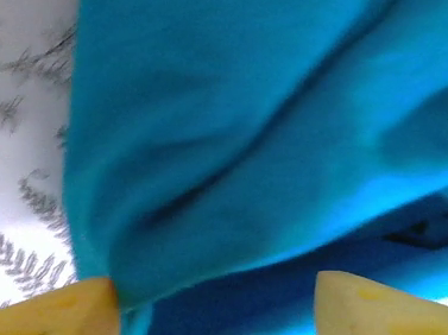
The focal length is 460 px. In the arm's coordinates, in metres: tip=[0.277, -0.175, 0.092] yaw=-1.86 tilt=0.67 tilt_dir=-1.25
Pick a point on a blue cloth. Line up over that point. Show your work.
Blue cloth: pixel (332, 33)
Where the gripper would land: (183, 275)
Error right in the image ≈ 0.059 m
Error up in the image ≈ 0.057 m
Image right, in the arm's axes = (cos(yaw), sin(yaw)) = (cos(-1.86), sin(-1.86)) = (-0.285, -0.958)
Image up, in the arm's axes = (-sin(yaw), cos(yaw)) = (0.958, -0.285)
Move = error right × image right + error up × image up = 0.059 × (-0.285, -0.958) + 0.057 × (0.958, -0.285) = (0.038, -0.073) m
Goal = tip + move = (0.277, -0.175) + (0.038, -0.073) = (0.315, -0.248) m
Length of the move = √(0.038² + (-0.073)²) = 0.082 m
Lined up before moving (within 0.02 m)? 0.082 ≥ 0.02, so no
